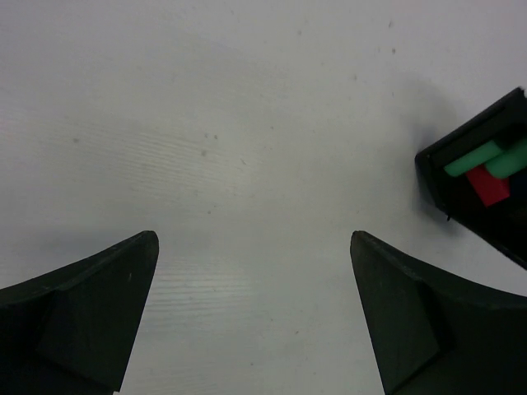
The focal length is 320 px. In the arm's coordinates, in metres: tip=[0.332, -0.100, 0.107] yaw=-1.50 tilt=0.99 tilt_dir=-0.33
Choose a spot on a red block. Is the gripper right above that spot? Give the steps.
Red block: at (492, 189)
Going straight down, the gripper lands at: (184, 236)
Offset right in the picture ≈ 0.317 m
Offset up in the picture ≈ 0.043 m
Picture right, in the arm's axes = (cos(yaw), sin(yaw)) = (cos(-1.50), sin(-1.50)) = (0.071, -0.997)
Picture up, in the arm's axes = (-sin(yaw), cos(yaw)) = (0.997, 0.071)
Move = offset right × picture right + offset up × picture up = 0.317 × (0.071, -0.997) + 0.043 × (0.997, 0.071) = (0.065, -0.313) m
New position = tip + move = (0.332, -0.100) + (0.065, -0.313) = (0.397, -0.413) m
Distance to move = √(0.065² + (-0.313)²) = 0.320 m
Lined up (within 0.02 m)? 0.320 ≥ 0.02, so no
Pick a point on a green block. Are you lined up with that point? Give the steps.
Green block: at (489, 150)
Going straight down, the gripper lands at: (184, 236)
Offset right in the picture ≈ 0.285 m
Offset up in the picture ≈ 0.081 m
Picture right, in the arm's axes = (cos(yaw), sin(yaw)) = (cos(-1.50), sin(-1.50)) = (0.071, -0.997)
Picture up, in the arm's axes = (-sin(yaw), cos(yaw)) = (0.997, 0.071)
Move = offset right × picture right + offset up × picture up = 0.285 × (0.071, -0.997) + 0.081 × (0.997, 0.071) = (0.101, -0.278) m
New position = tip + move = (0.332, -0.100) + (0.101, -0.278) = (0.433, -0.378) m
Distance to move = √(0.101² + (-0.278)²) = 0.296 m
Lined up (within 0.02 m)? 0.296 ≥ 0.02, so no
